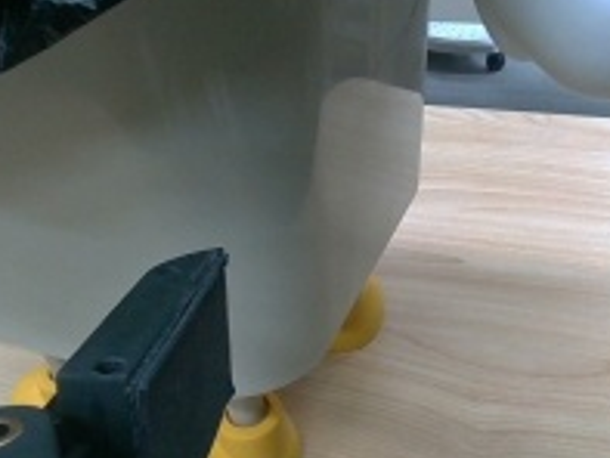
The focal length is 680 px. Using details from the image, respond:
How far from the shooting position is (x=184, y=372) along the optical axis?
82mm

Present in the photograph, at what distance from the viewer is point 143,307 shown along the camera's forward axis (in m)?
0.086

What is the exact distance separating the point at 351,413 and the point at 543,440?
2.92 inches

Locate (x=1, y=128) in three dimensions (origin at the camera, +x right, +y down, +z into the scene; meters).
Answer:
(-0.064, -0.021, 0.150)

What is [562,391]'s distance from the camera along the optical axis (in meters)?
0.259

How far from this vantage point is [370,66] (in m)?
0.168

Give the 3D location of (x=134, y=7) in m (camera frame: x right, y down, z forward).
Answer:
(-0.029, -0.038, 0.121)

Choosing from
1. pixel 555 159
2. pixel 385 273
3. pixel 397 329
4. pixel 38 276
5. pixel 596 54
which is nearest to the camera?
pixel 596 54

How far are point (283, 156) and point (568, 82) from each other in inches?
2.33

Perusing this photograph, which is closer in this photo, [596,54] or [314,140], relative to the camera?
[596,54]

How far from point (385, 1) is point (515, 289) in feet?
0.609

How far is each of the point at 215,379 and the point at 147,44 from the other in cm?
6.4

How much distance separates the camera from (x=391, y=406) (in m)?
0.264

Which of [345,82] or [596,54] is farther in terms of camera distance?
[345,82]

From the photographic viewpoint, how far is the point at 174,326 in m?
0.081

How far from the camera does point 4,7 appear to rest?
0.082 metres

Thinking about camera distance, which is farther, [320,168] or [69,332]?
[69,332]

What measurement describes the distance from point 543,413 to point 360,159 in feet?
0.461

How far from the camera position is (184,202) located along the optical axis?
14.5 cm

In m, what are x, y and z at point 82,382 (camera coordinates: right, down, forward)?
(-0.022, 0.015, 0.069)

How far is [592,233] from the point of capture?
0.341 m

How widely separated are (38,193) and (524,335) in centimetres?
21.0

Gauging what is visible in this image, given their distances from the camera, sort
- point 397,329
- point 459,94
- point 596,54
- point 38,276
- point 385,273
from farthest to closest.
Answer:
point 459,94 → point 385,273 → point 397,329 → point 38,276 → point 596,54
